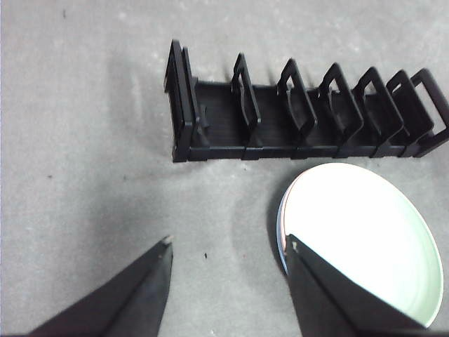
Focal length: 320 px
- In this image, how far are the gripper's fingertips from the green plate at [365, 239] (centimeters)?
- Approximately 32.8 cm
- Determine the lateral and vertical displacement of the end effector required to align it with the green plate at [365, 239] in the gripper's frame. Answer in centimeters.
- Right 16.8 cm, down 15.2 cm
